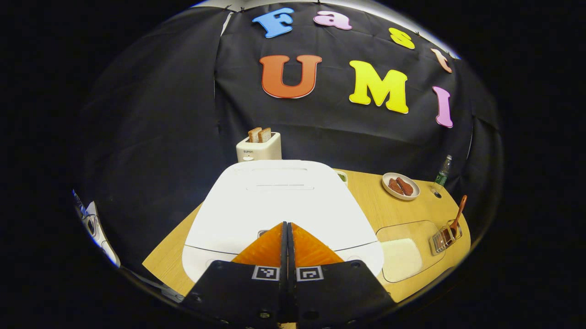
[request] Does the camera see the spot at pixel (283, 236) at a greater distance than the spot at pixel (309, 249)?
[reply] yep
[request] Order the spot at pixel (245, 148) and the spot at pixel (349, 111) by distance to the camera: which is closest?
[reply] the spot at pixel (245, 148)
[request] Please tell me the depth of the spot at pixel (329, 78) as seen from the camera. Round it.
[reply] 58 cm
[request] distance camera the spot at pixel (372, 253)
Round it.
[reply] 11 cm
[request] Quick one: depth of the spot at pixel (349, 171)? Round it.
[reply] 65 cm
